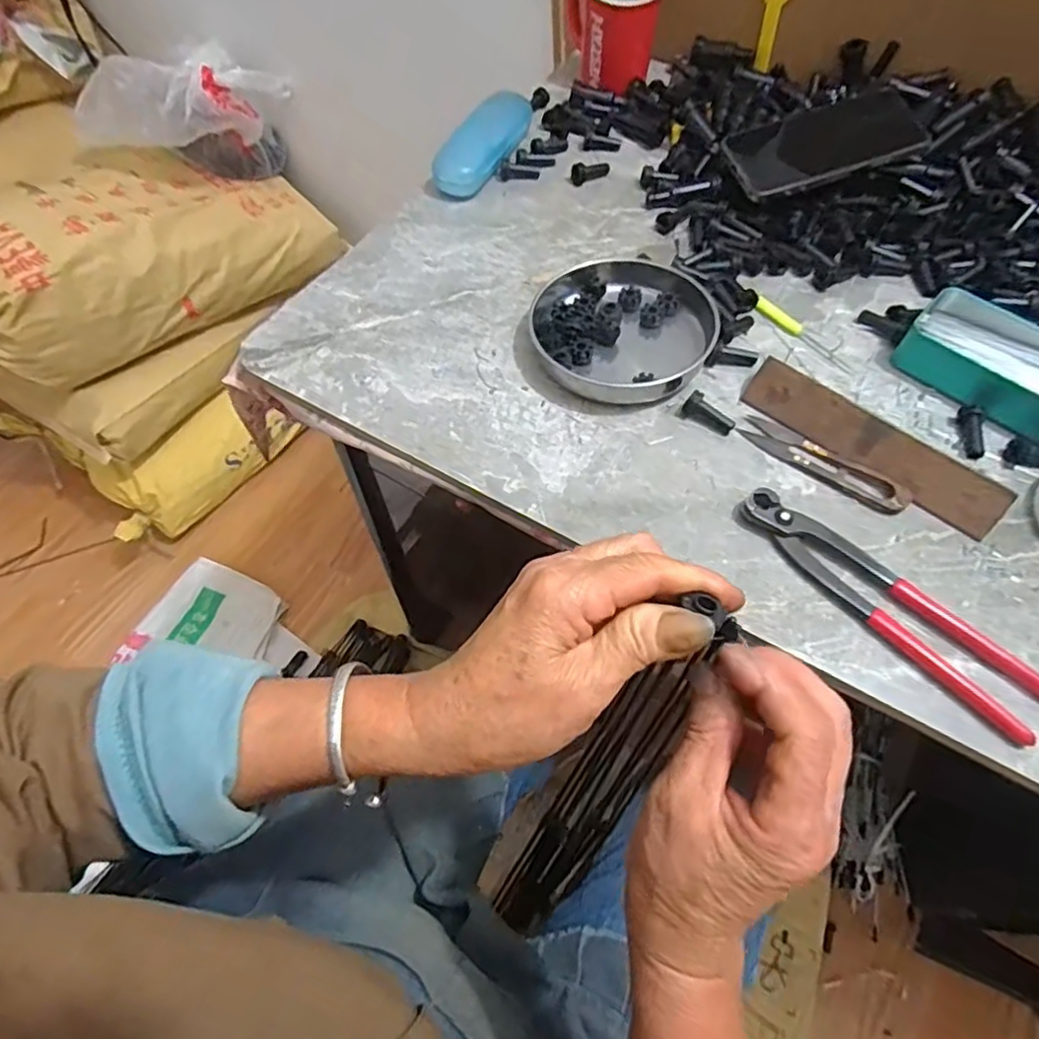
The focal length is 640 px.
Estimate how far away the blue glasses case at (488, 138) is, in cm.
62.3
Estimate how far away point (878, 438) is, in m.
0.435
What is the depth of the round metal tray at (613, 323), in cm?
49.8
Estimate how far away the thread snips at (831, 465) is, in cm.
44.2
